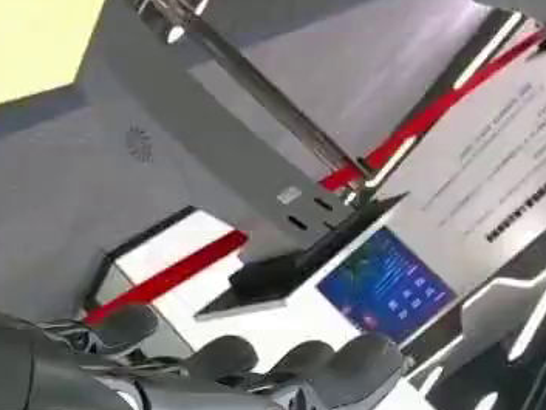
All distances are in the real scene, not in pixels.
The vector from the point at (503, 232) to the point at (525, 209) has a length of 33 centimetres.
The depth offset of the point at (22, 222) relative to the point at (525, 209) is -434 centimetres.
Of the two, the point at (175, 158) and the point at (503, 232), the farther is the point at (503, 232).
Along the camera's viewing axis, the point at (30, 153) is 219 centimetres out.
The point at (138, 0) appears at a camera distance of 205 centimetres.
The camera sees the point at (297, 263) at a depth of 137 centimetres.
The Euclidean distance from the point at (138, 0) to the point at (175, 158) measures 77 centimetres.
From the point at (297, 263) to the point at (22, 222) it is 151 centimetres.
